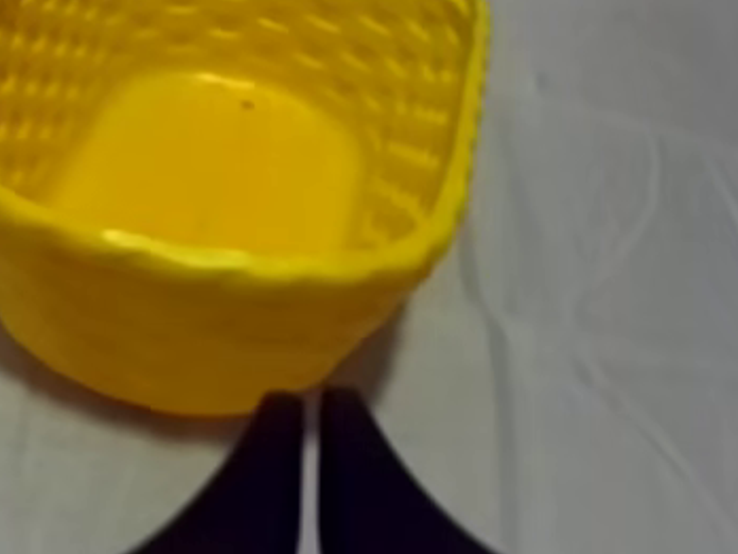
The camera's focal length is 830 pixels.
Question: is the surface at (x=577, y=119) more distant from the lens than the surface at (x=143, y=527)
Yes or no?
Answer: yes

Question: depth of the surface at (x=64, y=200)
In cm, please.
Answer: 32.6

Question: Along the optical axis, what's the offset from the surface at (x=658, y=459) to the surface at (x=700, y=206)? In cm, please.
Answer: 11.6

Question: Using depth, how far is the surface at (x=658, y=459) from the surface at (x=588, y=264)? In cm, please.
Answer: 10.4

